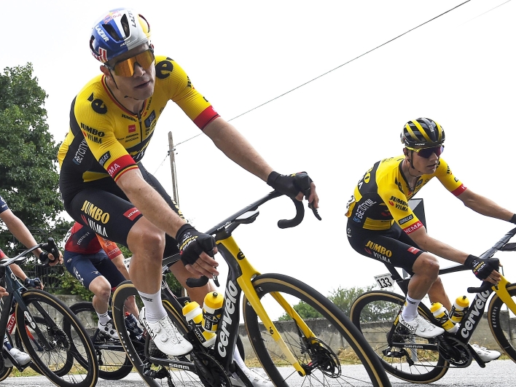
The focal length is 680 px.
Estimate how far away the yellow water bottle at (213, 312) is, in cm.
387.5
